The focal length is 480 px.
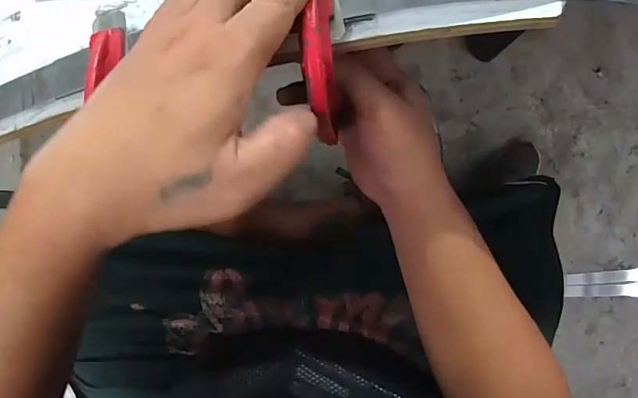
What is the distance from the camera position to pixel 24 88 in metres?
0.273

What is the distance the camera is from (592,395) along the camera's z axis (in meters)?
0.966

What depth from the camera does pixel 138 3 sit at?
0.894 ft

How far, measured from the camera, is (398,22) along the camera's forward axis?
0.248 m

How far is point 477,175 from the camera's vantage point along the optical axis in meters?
0.990

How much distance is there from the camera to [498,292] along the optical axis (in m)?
0.315

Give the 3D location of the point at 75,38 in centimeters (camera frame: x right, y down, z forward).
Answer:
(-15.7, -10.9, 27.7)

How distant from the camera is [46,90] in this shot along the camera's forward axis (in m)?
0.272

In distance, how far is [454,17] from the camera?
0.798 feet

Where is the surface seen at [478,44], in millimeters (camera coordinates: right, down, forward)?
(367, -356, 1021)

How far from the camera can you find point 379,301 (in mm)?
443
